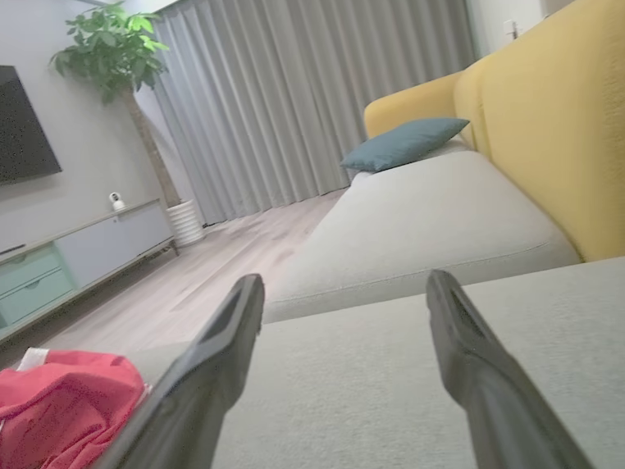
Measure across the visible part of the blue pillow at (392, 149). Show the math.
Physical size ≈ 52.4 cm
Opposite edges: (351, 168), (459, 119)
Size in pixels = √((459 − 351)² + (168 − 119)²) = 119 px
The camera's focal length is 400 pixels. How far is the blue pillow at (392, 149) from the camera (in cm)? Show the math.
Distance = focal length × physical size / size in pixels = 400 × 52.4 / 119 = 176.1 cm
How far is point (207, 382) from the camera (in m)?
0.08
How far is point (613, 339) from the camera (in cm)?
30.3
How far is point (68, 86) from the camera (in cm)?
301.9
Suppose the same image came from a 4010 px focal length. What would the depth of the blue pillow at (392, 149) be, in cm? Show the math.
Distance = focal length × physical size / size in pixels = 4010 × 52.4 / 119 = 1765.7 cm
